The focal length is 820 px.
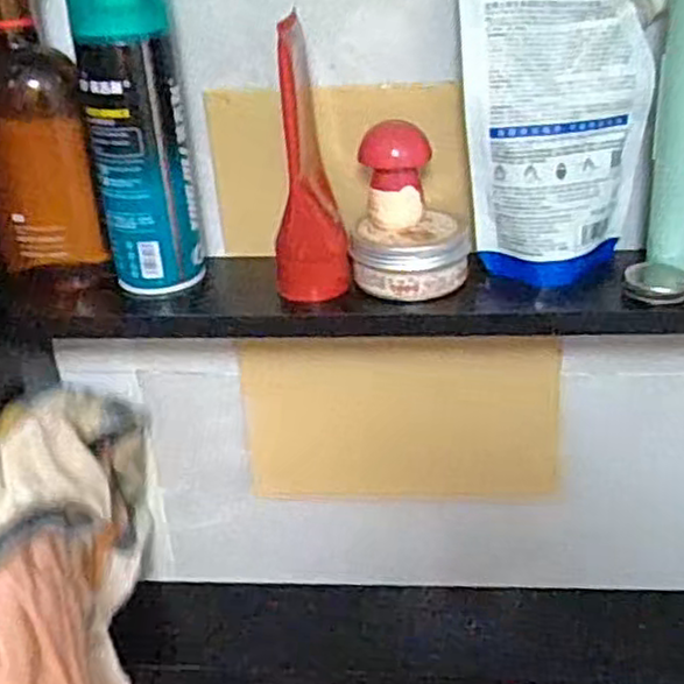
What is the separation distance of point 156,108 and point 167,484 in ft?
0.979

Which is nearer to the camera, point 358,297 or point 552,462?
point 358,297

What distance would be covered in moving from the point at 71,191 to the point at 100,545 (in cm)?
23.8

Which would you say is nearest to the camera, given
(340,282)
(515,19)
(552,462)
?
(515,19)

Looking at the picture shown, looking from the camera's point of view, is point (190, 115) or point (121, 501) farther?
point (121, 501)

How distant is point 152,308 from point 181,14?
0.172 meters

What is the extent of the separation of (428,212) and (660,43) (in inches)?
5.99

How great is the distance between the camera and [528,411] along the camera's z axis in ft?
1.849

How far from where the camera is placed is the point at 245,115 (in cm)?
47.7

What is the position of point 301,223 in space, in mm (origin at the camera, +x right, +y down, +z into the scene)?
(-22, -65, 440)

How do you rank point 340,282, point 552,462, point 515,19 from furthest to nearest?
point 552,462 > point 340,282 > point 515,19

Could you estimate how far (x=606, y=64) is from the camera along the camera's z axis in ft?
1.354

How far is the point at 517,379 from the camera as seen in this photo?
56.0cm

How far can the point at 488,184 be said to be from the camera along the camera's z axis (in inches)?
17.31

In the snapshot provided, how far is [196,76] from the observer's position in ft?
1.525

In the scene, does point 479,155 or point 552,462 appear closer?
point 479,155

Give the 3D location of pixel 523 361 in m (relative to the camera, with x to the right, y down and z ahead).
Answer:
(0.123, 0.013, 0.550)

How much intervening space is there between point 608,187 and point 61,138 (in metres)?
0.306

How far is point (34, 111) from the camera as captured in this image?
446 millimetres

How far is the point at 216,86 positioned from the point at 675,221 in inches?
10.66

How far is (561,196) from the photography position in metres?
0.433

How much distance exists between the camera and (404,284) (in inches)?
17.44

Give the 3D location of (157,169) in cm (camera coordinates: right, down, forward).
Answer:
(-10.0, -9.5, 44.4)
